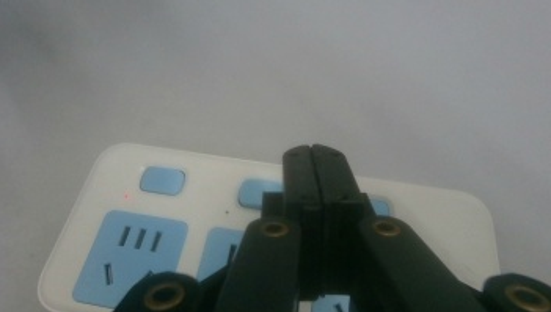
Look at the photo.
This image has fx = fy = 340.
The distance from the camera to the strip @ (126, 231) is 13.2 centimetres.
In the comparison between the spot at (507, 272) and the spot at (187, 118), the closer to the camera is the spot at (507, 272).
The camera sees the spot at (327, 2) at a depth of 24.1 centimetres.
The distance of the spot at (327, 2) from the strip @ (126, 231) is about 20.0 centimetres.
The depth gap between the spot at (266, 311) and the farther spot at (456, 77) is 15.7 centimetres.
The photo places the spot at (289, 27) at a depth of 22.9 centimetres.
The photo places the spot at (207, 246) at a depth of 12.9 centimetres.
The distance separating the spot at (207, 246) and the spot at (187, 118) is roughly 8.9 centimetres.
